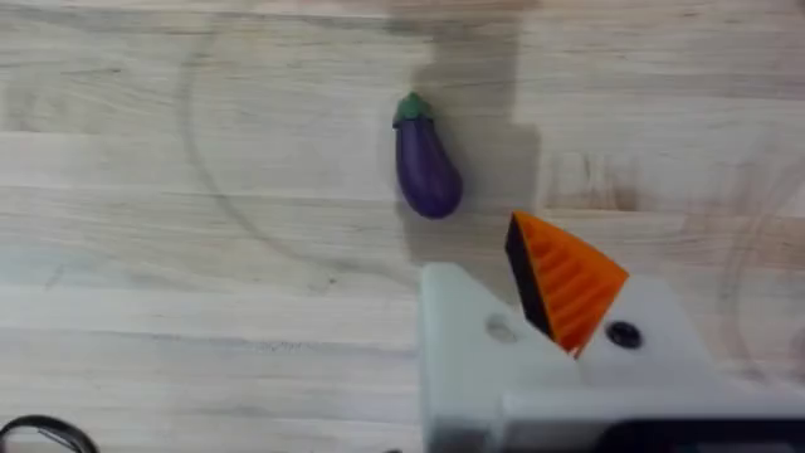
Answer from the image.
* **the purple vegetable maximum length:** 8.7 cm
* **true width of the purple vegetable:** 3.8 cm
